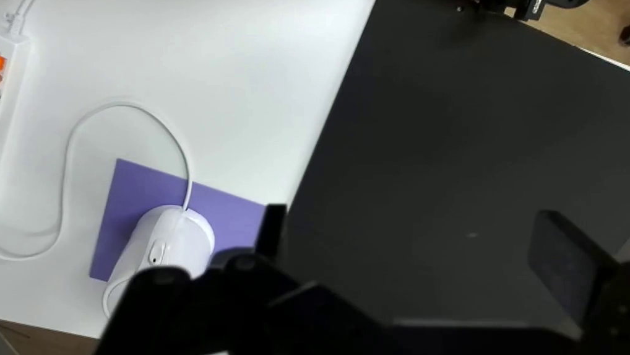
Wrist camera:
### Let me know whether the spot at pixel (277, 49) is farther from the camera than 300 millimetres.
Yes

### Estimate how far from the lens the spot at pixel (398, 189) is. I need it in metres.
Around 0.770 metres.

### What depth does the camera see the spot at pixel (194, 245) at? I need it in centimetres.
Close to 70.4 centimetres.

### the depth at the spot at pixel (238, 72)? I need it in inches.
Close to 26.9 inches.

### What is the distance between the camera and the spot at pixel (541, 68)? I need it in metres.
Its depth is about 0.685 metres.

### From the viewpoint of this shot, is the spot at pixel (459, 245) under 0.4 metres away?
No

